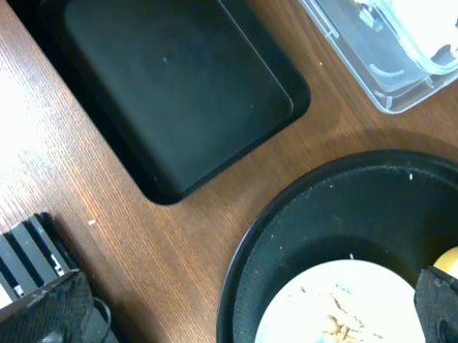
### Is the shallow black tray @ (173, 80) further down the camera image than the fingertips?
No

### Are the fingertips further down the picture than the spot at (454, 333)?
No

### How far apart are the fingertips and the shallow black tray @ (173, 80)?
Approx. 12.0 inches

